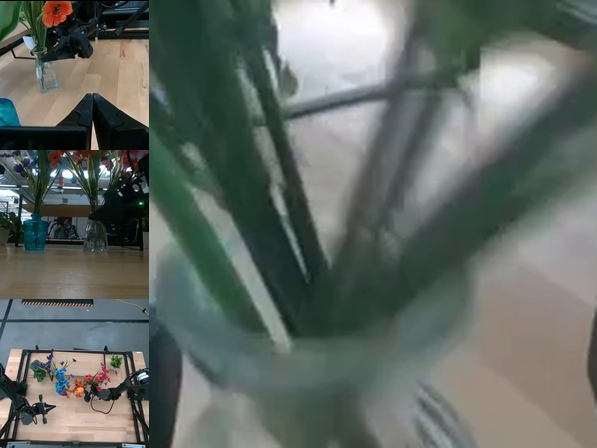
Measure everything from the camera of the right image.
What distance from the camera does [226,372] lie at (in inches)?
3.64

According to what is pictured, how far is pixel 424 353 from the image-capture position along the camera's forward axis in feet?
0.313

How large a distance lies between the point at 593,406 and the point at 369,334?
5.86 inches

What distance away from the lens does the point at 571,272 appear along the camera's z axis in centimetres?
27.9

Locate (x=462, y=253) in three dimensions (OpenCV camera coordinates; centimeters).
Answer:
(1.0, 0.3, 8.8)

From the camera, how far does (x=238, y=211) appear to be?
0.089 m

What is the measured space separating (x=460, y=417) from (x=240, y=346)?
13.7 cm

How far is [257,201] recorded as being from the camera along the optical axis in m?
0.089

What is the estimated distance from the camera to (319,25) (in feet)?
1.583

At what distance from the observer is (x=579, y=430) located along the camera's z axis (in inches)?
8.55

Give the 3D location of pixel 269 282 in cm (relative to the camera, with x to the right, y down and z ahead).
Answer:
(-1.3, 0.7, 9.4)

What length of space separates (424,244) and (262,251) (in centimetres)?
1.9

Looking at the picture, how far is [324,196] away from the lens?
317 millimetres

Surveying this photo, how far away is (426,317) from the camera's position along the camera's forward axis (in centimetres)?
9.5

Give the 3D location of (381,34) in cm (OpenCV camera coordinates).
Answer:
(0.5, -11.7, 47.4)
